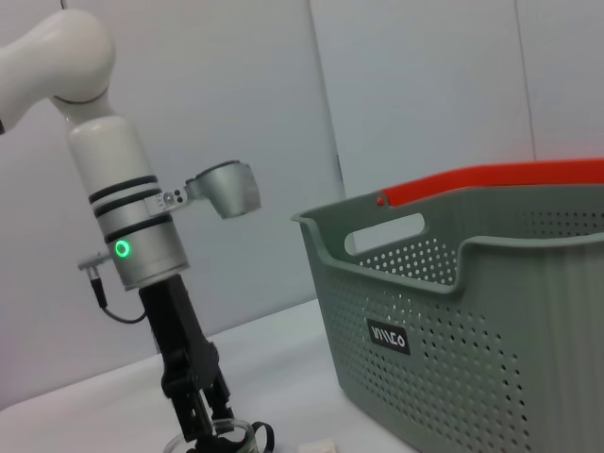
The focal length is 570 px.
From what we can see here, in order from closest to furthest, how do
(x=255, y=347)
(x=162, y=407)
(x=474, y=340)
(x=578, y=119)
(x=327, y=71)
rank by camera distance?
1. (x=474, y=340)
2. (x=578, y=119)
3. (x=162, y=407)
4. (x=255, y=347)
5. (x=327, y=71)

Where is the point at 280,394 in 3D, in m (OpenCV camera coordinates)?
(-0.031, 0.187, 0.644)

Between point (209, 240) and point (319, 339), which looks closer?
point (319, 339)

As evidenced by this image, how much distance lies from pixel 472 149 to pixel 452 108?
59 mm

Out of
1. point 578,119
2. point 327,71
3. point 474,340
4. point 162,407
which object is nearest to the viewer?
point 474,340

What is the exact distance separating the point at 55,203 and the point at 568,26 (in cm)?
68.3

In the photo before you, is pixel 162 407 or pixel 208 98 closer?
pixel 162 407

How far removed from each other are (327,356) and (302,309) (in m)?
0.215

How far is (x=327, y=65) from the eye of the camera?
93.1 cm

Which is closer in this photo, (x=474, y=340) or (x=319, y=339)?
(x=474, y=340)

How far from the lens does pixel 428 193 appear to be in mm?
674

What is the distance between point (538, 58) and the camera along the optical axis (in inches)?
23.26

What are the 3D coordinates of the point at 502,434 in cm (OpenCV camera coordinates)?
(12.5, 13.2, 37.0)

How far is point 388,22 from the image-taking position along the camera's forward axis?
2.557ft

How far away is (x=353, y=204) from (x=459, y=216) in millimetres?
137

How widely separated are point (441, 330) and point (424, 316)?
1.7 centimetres

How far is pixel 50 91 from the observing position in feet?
1.471

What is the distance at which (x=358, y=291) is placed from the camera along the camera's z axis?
1.592 ft

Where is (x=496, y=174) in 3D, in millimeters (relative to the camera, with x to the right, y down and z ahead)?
(214, -61, 650)

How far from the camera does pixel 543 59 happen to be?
0.587 meters

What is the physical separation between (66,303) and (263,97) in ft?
1.417

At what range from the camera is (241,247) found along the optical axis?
92.3cm

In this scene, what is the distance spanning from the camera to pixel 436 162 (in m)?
0.766
